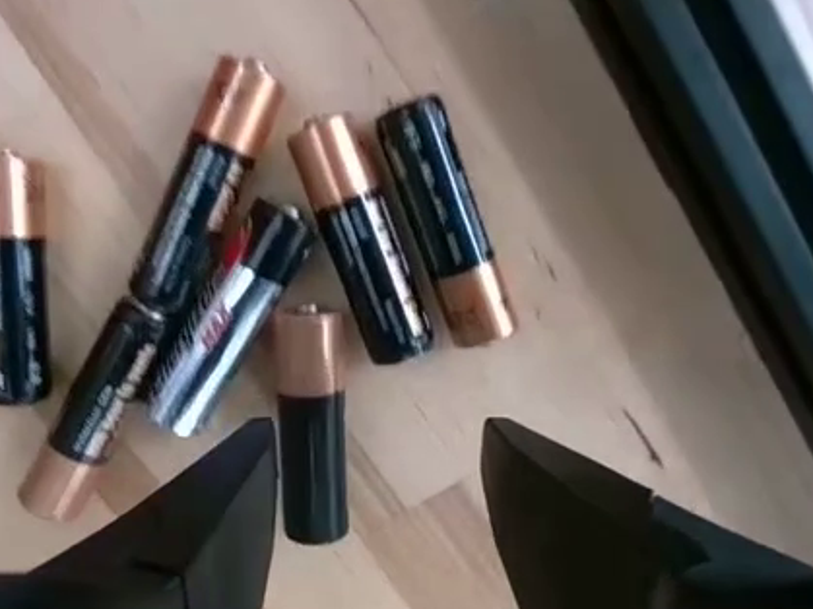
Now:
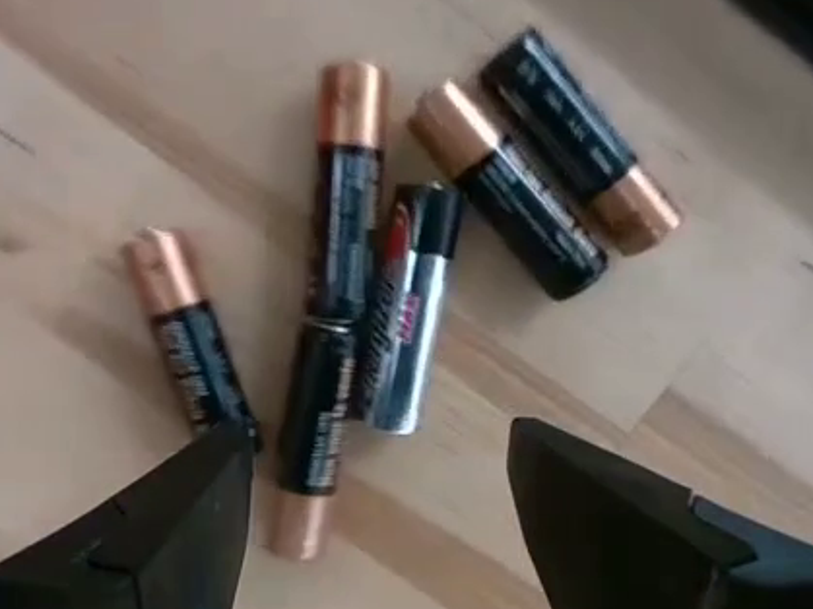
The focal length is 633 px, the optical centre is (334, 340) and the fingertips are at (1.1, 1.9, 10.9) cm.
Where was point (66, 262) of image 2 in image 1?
out of view
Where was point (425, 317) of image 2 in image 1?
[235, 335]
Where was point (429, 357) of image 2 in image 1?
[228, 372]
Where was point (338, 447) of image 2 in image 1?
[114, 423]
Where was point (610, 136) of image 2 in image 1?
[473, 226]
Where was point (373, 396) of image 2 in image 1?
[161, 388]
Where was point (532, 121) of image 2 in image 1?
[406, 183]
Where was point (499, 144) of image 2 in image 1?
[366, 194]
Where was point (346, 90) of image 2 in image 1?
[235, 89]
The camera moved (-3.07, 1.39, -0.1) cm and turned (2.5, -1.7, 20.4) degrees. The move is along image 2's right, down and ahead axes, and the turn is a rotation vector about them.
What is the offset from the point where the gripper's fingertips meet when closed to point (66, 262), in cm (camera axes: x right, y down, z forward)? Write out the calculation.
Same point in image 1: out of view, so can't triangulate
Estimated depth ≈ 12.9 cm
Right of the camera = (x − centre x) × depth ÷ focal length = (66 − 334) × 12.9 ÷ 633 = -5.5 cm
Down from the camera = (y − centre y) × depth ÷ focal length = (262 − 340) × 12.9 ÷ 633 = -1.6 cm
Offset = (right, down, depth) − fingertips = (-5.5, -1.6, 12.9) − (1.1, 1.9, 10.9) = (-6.6, -3.5, 2.0) cm
Is that point where the fingertips would close? no
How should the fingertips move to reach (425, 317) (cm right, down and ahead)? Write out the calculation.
Same point in image 1: (235, 335)
Lens distortion: small
With the camera's turn undone = (235, 335) rotated by (-2.5, 1.7, -20.4) degrees = (263, 393)
Parallax in x = 263 − 425 = -162 px
Pixels from centre = 263 − 334 = -71 px
Depth = (focal length × move right − pixels from centre × move ahead) ÷ parallax = (633 × (-3.07) − (-71) × (-0.1)) ÷ (-162) = (-1943.31 − 7.1) ÷ (-162) = -1950.41 ÷ (-162) = 12.0 cm
Right of the camera = (x − centre x) × depth ÷ focal length = (425 − 334) × 12.0 ÷ 633 = 1.7 cm
Down from the camera = (y − centre y) × depth ÷ focal length = (317 − 340) × 12.0 ÷ 633 = -0.4 cm
Offset = (right, down, depth) − fingertips = (1.7, -0.4, 12.0) − (1.1, 1.9, 10.9) = (0.6, -2.3, 1.1) cm
Is that point where the fingertips would close? no
